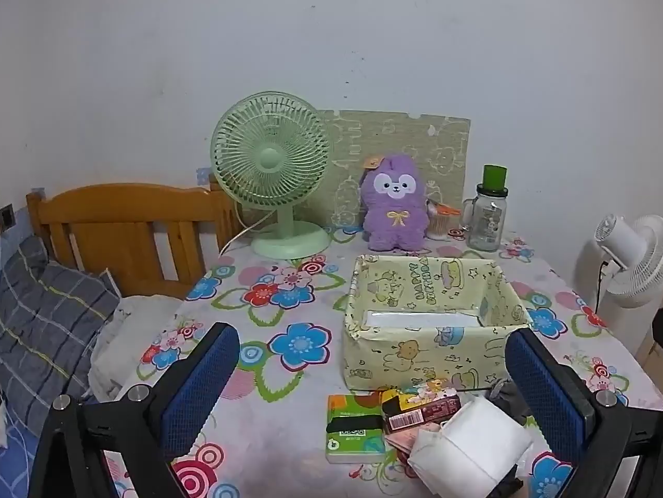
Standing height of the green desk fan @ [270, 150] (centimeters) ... 30.2
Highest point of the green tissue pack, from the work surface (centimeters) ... 2.6
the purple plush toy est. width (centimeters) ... 13.0
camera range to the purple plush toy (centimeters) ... 67.1
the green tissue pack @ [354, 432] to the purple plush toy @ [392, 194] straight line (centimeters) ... 50.0
